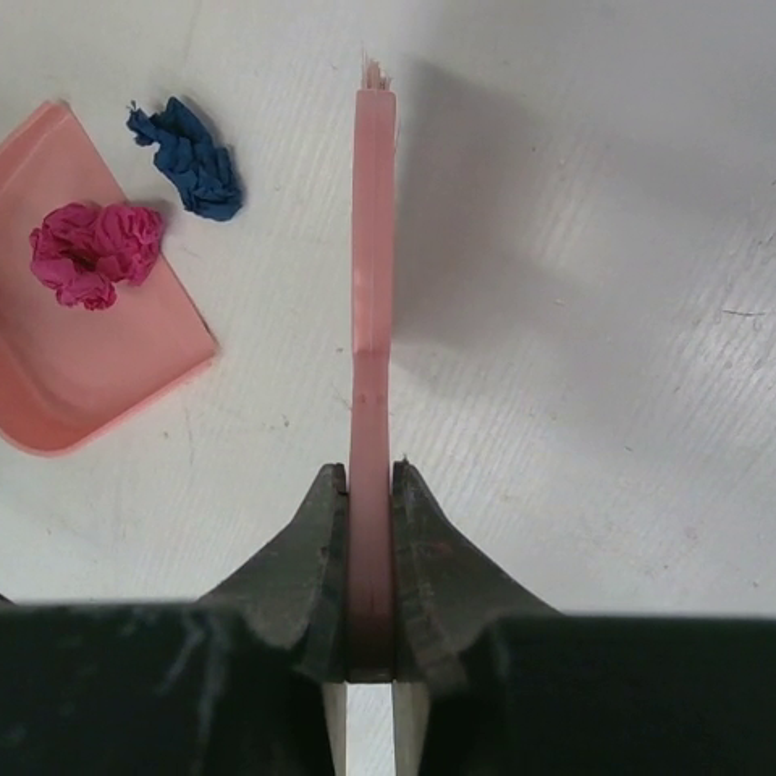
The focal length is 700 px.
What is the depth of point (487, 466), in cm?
30.3
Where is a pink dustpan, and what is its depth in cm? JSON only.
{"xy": [57, 367], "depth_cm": 37.4}
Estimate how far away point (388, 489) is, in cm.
11.8
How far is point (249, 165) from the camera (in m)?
0.30
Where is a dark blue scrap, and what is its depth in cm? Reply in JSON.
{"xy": [189, 157], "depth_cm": 29.8}
